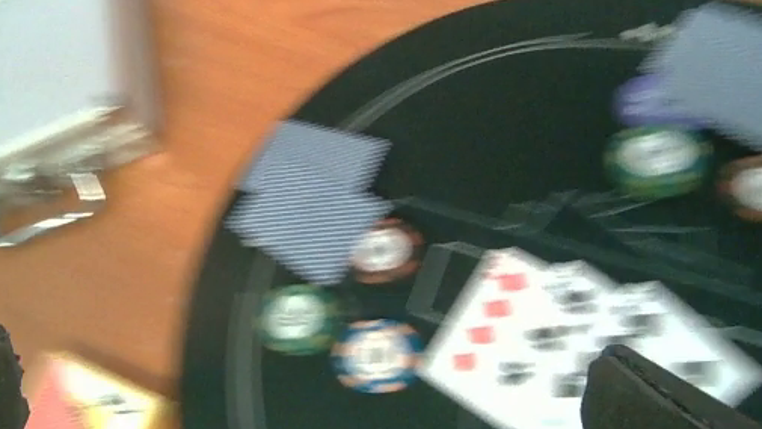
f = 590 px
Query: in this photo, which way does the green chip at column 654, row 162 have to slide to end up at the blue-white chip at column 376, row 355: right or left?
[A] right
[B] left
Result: B
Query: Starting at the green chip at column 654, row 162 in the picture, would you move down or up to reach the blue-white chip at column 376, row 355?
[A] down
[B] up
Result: A
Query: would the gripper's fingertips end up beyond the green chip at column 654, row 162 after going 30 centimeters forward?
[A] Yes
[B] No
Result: A
